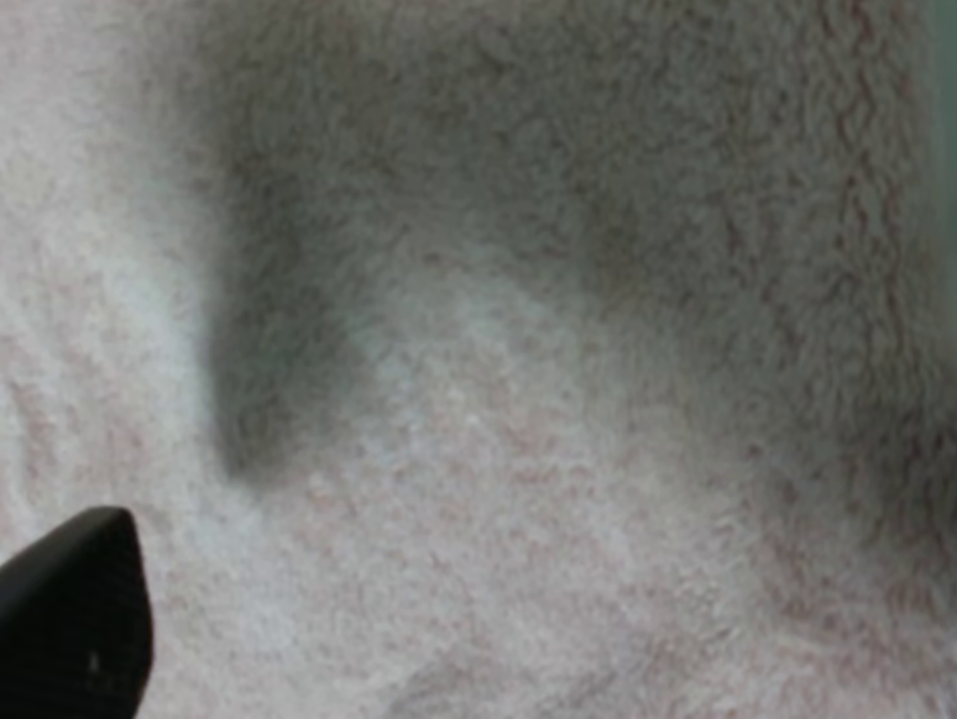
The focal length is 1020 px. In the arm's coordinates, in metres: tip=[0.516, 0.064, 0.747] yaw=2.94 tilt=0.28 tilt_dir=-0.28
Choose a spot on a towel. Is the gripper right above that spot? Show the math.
Towel: pixel (470, 269)
Going straight down, the gripper lands at: (546, 570)
Offset right in the image ≈ -0.009 m
Offset up in the image ≈ 0.037 m
Image right, in the arm's axes = (cos(yaw), sin(yaw)) = (cos(2.94), sin(2.94)) = (-0.980, 0.200)
Image up, in the arm's axes = (-sin(yaw), cos(yaw)) = (-0.200, -0.980)
Move = offset right × image right + offset up × image up = -0.009 × (-0.980, 0.200) + 0.037 × (-0.200, -0.980) = (0.001, -0.038) m
Goal = tip + move = (0.516, 0.064) + (0.001, -0.038) = (0.517, 0.026) m
Distance to move = √(0.001² + (-0.038)²) = 0.038 m
Lined up (within 0.02 m)? 0.038 ≥ 0.02, so no
